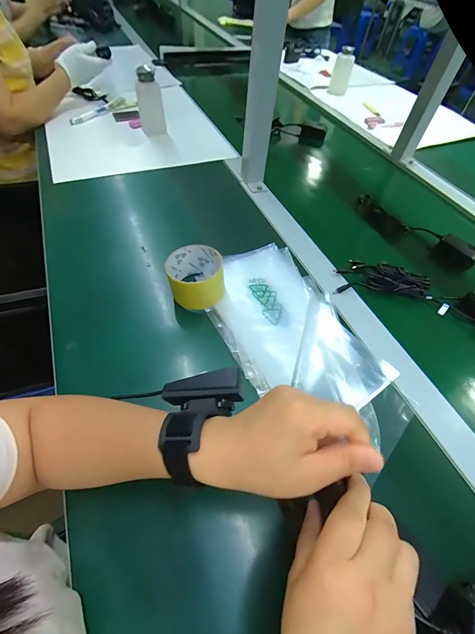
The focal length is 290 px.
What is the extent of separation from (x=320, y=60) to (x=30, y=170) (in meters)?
1.365

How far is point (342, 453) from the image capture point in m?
0.192

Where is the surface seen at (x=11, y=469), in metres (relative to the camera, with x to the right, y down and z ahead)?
(-0.171, 0.116, 0.224)

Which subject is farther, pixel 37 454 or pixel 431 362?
pixel 431 362

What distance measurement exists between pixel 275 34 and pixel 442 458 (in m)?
0.661

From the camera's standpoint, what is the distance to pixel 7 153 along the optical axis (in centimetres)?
81.7

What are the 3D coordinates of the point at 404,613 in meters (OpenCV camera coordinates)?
(0.093, 0.165, 0.164)

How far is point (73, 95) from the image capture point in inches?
32.87

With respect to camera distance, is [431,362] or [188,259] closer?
[188,259]

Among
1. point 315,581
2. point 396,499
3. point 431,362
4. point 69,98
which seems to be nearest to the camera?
point 315,581

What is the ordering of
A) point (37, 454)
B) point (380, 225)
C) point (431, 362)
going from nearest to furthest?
1. point (37, 454)
2. point (431, 362)
3. point (380, 225)

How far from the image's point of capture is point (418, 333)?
54.1cm

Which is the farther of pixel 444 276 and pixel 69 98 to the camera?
pixel 69 98

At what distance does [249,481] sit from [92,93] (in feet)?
3.741

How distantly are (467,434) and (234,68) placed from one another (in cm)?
170.5

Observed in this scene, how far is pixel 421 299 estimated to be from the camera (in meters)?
0.501

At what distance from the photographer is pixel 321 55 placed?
4.482 ft

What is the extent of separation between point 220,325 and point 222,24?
6.801ft

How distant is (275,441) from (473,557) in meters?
0.312

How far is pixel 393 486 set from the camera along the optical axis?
38.8 cm

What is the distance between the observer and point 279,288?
18.52 inches

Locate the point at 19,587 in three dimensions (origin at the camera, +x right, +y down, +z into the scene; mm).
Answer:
(-125, 155, 169)

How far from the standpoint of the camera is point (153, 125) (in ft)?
2.467
